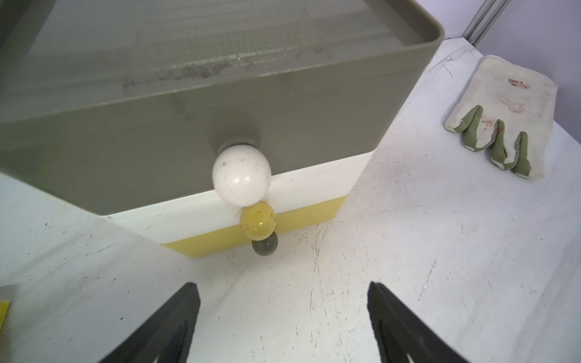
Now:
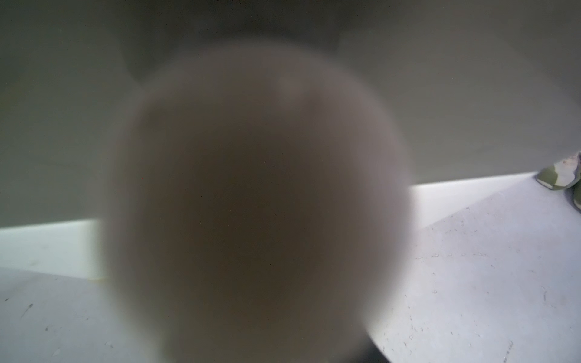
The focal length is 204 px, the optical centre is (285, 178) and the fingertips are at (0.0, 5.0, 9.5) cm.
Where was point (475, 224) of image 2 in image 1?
[415, 185]
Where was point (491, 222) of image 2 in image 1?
[427, 182]
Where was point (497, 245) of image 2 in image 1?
[430, 198]
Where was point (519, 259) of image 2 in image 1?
[445, 205]
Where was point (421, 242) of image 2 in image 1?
[373, 203]
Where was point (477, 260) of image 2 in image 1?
[415, 210]
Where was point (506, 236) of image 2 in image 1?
[437, 191]
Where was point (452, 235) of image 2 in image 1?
[397, 195]
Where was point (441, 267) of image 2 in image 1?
[388, 219]
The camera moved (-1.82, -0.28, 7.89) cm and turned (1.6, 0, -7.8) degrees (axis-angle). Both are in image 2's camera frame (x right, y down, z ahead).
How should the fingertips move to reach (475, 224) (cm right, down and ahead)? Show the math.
In image 1: (415, 185)
Lens distortion: small
Without the rotation = (415, 185) rotated by (-1.6, 0, 7.8) degrees = (413, 208)
Shift in x = 413 - 475 = -62 px
Pixels from centre = 413 - 285 = 128 px
Depth = (focal length × move right - pixels from centre × move ahead) / shift = (204 × (-1.82) - 128 × 7.89) / (-62) = (-371.28 - 1009.92) / (-62) = -1381.2 / (-62) = 22.3 cm
Right of the camera ≈ 20.9 cm
Down from the camera ≈ 4.7 cm
Offset = (right, down, depth) - fingertips = (20.9, 4.7, 22.3) - (0.0, 5.0, 9.5) = (20.9, -0.3, 12.8) cm
Is that point where the fingertips would close? no
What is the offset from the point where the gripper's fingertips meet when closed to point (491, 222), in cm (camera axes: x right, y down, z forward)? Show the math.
In image 1: (427, 182)
Lens distortion: small
Without the rotation = (427, 182) rotated by (-1.6, 0, 7.8) degrees = (425, 207)
Shift in x = 425 - 491 = -66 px
Pixels from centre = 425 - 285 = 140 px
Depth = (focal length × move right - pixels from centre × move ahead) / shift = (204 × (-1.82) - 140 × 7.89) / (-66) = (-371.28 - 1104.6) / (-66) = -1475.88 / (-66) = 22.4 cm
Right of the camera ≈ 22.7 cm
Down from the camera ≈ 4.6 cm
Offset = (right, down, depth) - fingertips = (22.7, 4.6, 22.4) - (0.0, 5.0, 9.5) = (22.7, -0.4, 12.9) cm
Is that point where the fingertips would close? no
